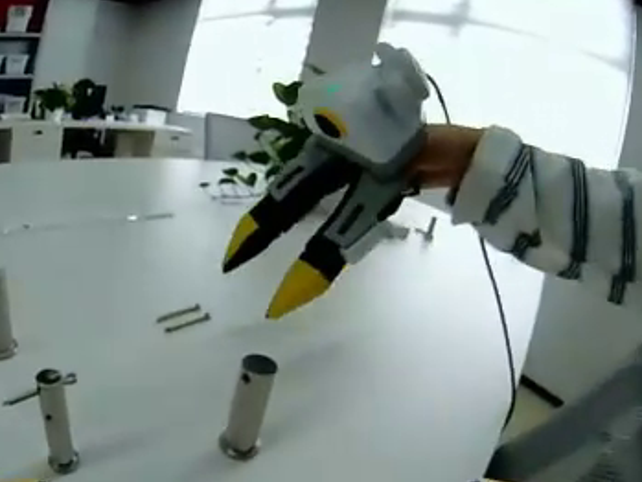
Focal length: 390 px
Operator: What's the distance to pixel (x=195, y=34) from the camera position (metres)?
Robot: Depth: 3.826 metres.
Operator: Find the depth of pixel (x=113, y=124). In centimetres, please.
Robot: Somewhere near 287.9 centimetres.
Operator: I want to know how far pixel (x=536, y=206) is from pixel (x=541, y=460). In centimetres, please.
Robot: Looks like 19.6 centimetres.
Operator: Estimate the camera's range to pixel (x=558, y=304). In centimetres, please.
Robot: 200.5 centimetres or so.
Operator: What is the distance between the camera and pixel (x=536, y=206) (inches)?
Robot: Somewhere near 10.6 inches.
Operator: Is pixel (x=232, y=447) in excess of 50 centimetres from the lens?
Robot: no
